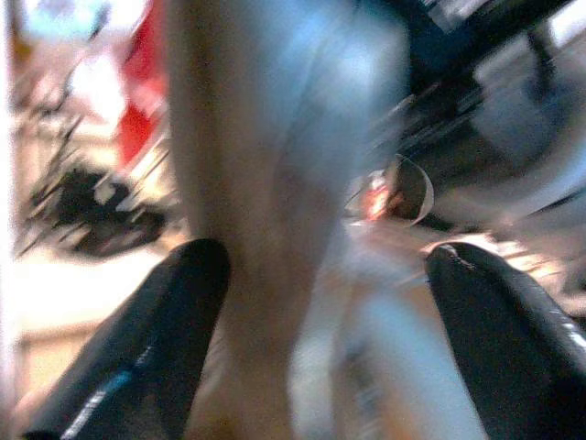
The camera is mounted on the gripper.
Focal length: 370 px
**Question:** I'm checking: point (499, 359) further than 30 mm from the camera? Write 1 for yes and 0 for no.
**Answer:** 1

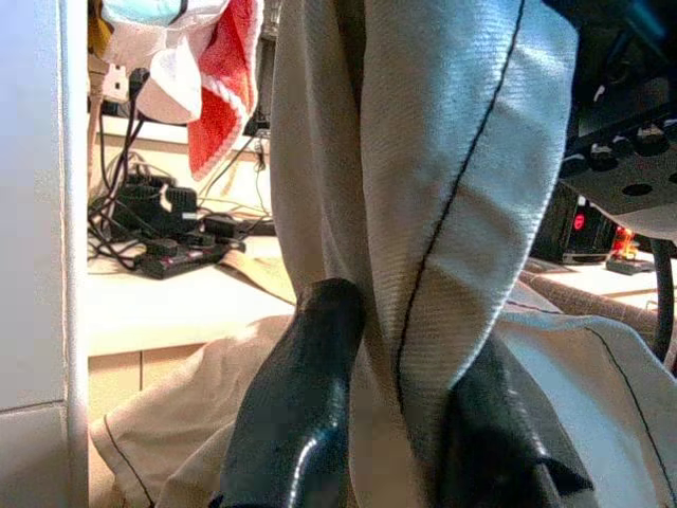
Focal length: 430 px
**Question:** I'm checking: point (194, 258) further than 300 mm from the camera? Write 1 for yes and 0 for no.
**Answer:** 1

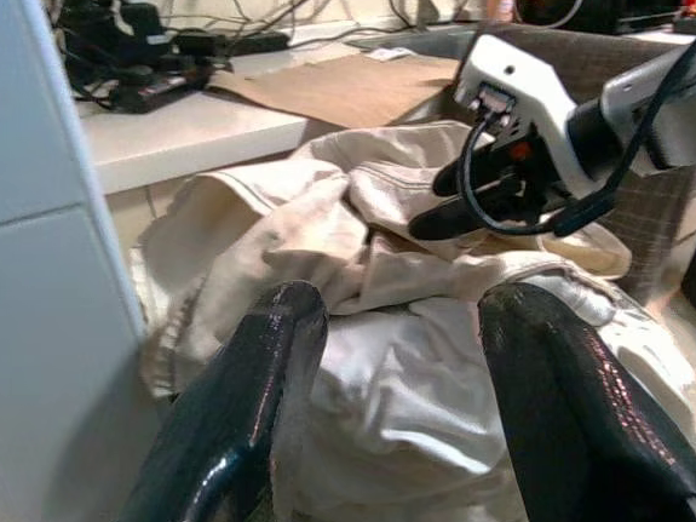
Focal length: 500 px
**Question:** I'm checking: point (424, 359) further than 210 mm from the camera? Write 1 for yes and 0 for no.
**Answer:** 1

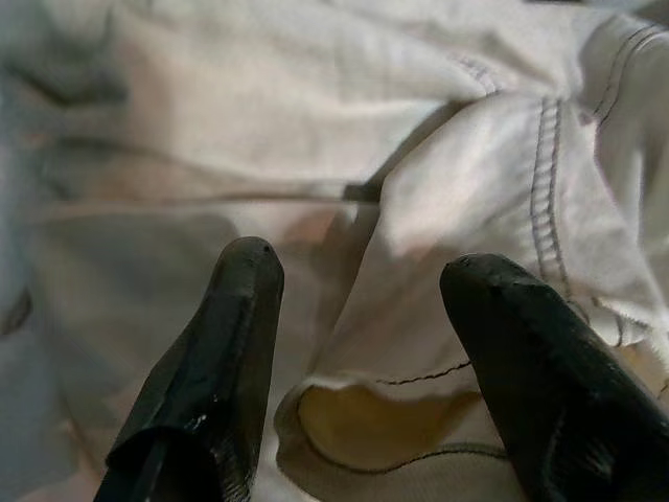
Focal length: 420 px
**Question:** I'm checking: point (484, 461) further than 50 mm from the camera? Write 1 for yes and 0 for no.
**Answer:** 1

